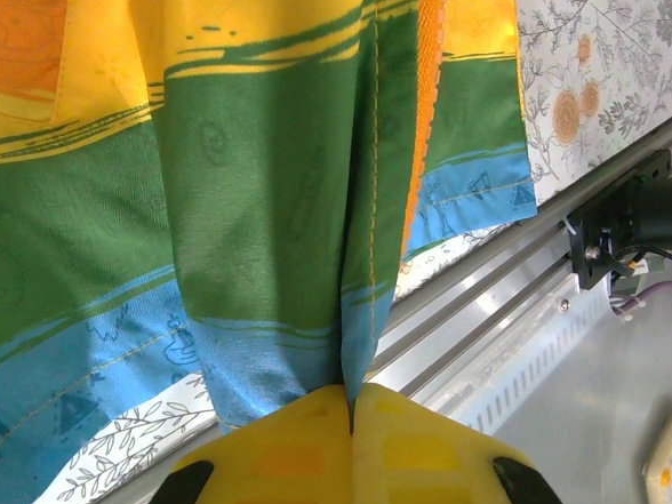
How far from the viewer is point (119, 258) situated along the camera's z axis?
0.145 metres

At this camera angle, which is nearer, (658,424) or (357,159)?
(357,159)

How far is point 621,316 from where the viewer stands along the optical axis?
43.3cm

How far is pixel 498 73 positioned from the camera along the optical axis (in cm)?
24.3

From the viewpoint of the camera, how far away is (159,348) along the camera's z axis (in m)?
0.157

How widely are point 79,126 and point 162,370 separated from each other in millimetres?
86

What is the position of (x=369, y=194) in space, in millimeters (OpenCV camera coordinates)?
(7, -12, 91)

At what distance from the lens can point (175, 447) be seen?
7.08 inches

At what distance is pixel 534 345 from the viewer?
0.339 meters

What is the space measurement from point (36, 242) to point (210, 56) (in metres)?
0.083

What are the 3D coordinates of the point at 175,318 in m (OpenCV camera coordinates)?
(-0.057, 0.023, 0.158)

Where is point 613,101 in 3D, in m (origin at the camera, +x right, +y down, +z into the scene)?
(0.237, -0.129, 0.370)

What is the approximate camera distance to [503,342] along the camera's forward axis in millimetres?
312

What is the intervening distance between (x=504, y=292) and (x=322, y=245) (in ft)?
0.814

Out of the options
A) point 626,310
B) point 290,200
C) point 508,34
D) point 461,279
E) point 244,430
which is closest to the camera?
point 244,430

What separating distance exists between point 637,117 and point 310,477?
0.474m

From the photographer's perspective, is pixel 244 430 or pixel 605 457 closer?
pixel 244 430

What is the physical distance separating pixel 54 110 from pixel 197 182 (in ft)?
0.213

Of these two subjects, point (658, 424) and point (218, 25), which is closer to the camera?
point (218, 25)

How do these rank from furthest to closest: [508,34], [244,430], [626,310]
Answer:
[626,310] → [508,34] → [244,430]

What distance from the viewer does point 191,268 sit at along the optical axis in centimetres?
10.2

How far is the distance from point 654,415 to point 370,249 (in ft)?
2.050

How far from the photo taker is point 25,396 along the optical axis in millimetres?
135
